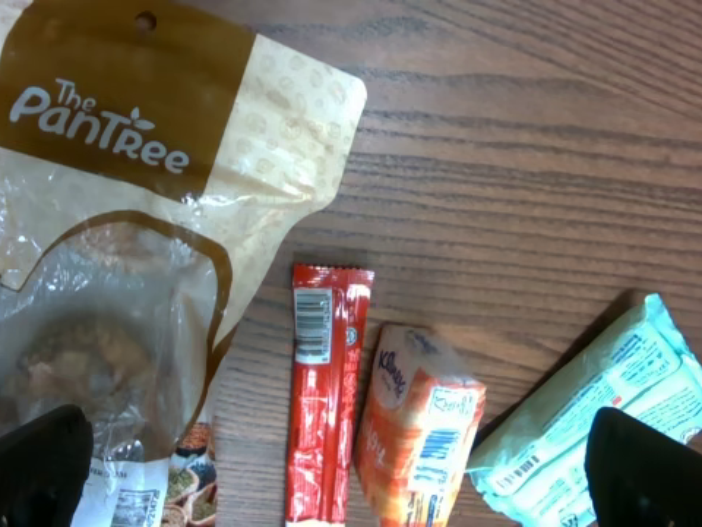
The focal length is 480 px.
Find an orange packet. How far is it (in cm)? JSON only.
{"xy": [424, 407], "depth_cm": 17.1}
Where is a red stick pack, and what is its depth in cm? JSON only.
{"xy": [329, 290], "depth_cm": 19.6}
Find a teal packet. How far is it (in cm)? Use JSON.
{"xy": [635, 374], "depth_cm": 22.4}
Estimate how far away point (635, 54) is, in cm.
20.9
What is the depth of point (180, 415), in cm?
18.0
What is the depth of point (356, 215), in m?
0.20
